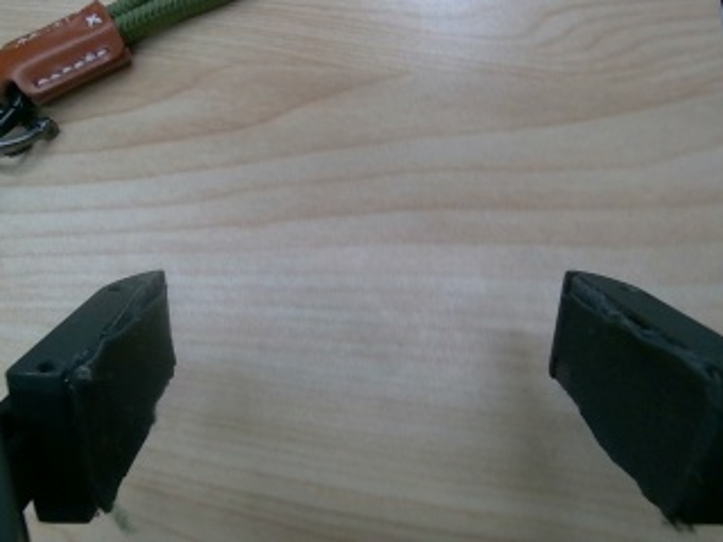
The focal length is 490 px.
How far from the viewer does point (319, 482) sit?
0.347 ft

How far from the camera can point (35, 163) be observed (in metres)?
0.136

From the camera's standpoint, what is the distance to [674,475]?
7.0cm

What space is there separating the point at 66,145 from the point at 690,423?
15.8 centimetres

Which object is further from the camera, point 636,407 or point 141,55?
point 141,55

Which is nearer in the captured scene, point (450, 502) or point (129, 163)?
point (450, 502)

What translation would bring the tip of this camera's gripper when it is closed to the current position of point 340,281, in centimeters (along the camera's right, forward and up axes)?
(-0.5, 0.9, 0.6)

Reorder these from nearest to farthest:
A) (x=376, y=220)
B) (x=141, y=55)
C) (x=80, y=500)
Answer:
(x=80, y=500) → (x=376, y=220) → (x=141, y=55)

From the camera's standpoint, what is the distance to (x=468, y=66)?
0.145 metres

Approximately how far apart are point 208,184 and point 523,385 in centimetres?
9.5

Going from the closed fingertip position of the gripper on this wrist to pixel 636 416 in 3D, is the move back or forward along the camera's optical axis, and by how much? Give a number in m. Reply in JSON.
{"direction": "back", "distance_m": 0.037}

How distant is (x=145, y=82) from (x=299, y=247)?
0.246 feet

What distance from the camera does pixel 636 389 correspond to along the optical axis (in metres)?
0.075

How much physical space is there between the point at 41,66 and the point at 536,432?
16.3 centimetres

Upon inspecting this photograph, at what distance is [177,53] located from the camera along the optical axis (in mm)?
149

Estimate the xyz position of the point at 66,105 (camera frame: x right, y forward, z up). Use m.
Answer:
(-0.091, 0.143, 0.051)

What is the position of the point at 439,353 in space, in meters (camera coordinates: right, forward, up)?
(0.018, 0.115, -0.019)

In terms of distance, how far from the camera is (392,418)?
0.362 ft

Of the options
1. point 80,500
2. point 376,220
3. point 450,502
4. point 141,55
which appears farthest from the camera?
point 141,55

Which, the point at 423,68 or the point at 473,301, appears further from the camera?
the point at 423,68

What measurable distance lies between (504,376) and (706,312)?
0.049m

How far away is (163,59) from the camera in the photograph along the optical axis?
0.148m

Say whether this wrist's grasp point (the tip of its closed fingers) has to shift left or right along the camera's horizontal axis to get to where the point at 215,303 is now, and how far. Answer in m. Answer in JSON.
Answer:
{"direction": "left", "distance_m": 0.036}

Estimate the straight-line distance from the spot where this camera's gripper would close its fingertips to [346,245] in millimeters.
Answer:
20

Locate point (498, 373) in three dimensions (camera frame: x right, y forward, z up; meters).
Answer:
(0.031, 0.114, -0.023)

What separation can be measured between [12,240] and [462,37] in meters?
0.142

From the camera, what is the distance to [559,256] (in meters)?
0.124
